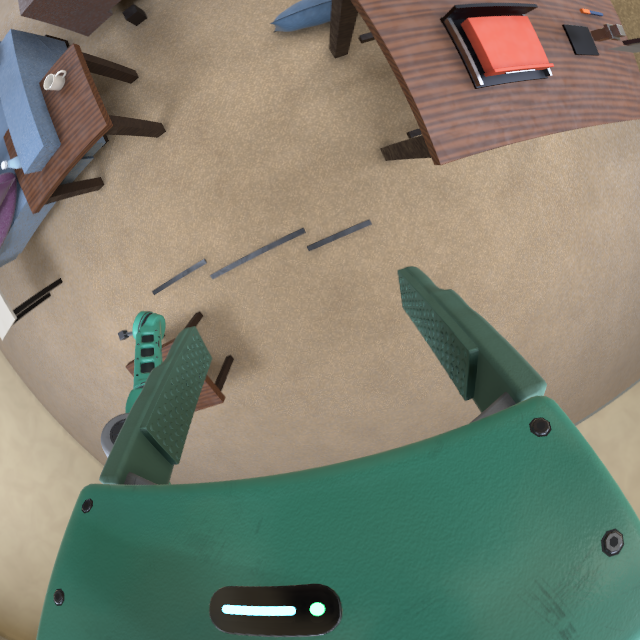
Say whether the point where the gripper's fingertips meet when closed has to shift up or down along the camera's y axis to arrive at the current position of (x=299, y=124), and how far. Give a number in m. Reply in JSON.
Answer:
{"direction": "up", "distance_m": 0.948}

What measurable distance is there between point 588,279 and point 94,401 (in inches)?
173.47

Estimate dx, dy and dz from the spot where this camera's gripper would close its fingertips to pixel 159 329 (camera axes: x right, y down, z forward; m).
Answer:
(-0.383, 0.025, 0.505)

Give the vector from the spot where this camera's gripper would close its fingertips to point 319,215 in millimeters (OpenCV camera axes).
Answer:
(8, -533, 1300)

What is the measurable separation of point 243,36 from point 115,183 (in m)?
1.083

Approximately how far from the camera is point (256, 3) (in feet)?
2.778

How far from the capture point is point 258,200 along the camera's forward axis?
140.5 cm

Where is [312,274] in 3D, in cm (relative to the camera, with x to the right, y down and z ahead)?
(-4.1, -25.0, 160.6)

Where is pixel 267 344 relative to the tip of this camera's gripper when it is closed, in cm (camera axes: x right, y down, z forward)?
(-32.0, 15.6, 168.9)

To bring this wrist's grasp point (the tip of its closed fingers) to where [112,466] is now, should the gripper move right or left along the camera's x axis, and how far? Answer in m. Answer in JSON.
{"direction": "left", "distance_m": 0.054}

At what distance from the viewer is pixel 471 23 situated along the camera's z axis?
0.372 meters

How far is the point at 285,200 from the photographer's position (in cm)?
140.7

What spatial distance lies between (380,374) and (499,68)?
1807 millimetres

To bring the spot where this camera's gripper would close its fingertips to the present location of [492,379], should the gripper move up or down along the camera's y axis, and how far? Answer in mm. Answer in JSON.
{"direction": "down", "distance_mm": 18}

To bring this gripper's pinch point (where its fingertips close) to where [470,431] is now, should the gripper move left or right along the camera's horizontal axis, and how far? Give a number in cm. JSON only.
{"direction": "right", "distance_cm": 3.7}

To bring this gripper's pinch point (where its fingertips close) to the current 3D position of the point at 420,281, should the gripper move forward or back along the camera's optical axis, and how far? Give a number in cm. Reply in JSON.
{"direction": "back", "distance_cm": 2.6}

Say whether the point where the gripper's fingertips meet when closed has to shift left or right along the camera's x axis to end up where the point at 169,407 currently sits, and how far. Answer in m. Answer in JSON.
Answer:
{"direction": "left", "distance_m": 0.047}

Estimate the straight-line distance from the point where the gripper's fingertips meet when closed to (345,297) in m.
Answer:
1.540

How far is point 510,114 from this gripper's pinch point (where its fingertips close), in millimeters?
854

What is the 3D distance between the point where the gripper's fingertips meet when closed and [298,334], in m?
1.657
